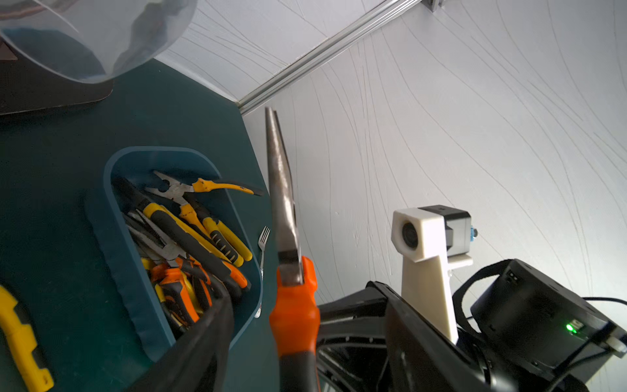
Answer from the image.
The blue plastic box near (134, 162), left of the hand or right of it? Left.
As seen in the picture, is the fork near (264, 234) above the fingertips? Yes.
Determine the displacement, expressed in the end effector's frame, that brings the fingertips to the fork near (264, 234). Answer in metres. Left 0.106 m, down 0.233 m and forward 0.354 m.
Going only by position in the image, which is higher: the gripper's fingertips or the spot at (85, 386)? The gripper's fingertips.
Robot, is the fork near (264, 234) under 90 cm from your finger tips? Yes.
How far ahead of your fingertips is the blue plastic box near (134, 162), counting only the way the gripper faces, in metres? Roughly 0.182 m.
